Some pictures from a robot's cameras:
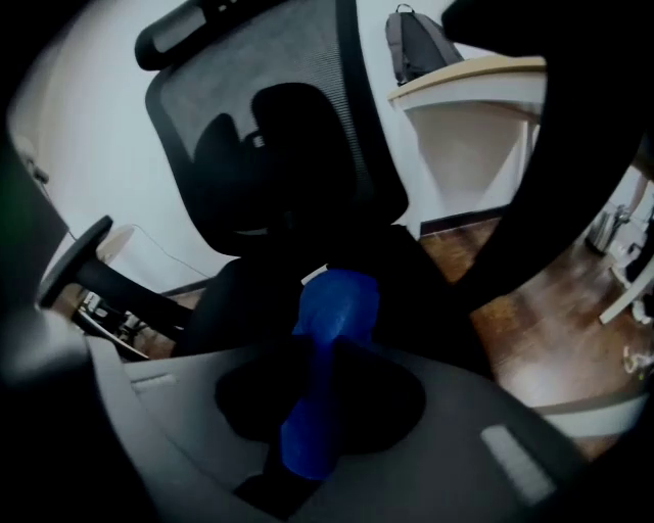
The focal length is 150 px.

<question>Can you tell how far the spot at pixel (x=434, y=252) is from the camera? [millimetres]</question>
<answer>607 millimeters.</answer>
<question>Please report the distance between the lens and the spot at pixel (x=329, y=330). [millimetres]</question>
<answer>100 millimeters.</answer>
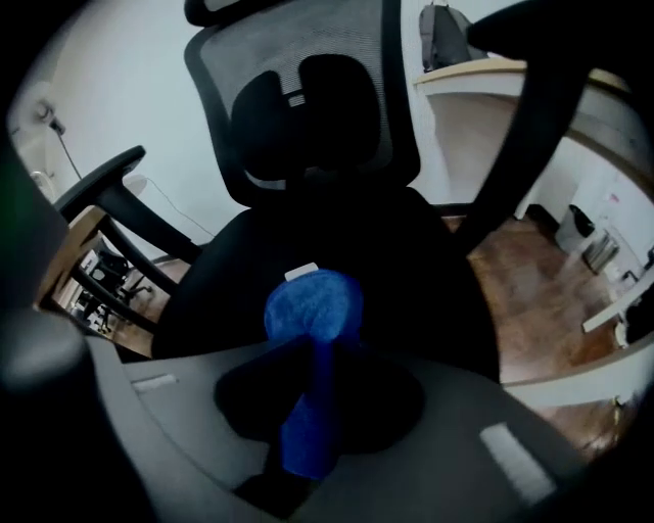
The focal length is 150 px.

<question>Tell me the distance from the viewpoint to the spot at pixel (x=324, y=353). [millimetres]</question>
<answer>97 millimeters.</answer>
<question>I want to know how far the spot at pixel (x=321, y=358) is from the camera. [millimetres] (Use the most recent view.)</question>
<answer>97 millimeters.</answer>
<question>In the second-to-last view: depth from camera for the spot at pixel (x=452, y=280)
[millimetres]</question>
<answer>514 millimeters.</answer>
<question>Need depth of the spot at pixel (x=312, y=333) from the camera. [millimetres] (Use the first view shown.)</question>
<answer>102 millimeters.</answer>
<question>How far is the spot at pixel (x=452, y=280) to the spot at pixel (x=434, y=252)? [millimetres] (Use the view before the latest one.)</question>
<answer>148 millimeters.</answer>
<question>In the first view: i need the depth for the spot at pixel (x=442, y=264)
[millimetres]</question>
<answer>567 millimeters.</answer>
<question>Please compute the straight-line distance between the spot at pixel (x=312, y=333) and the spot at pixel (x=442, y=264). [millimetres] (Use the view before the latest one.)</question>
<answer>684 millimeters.</answer>
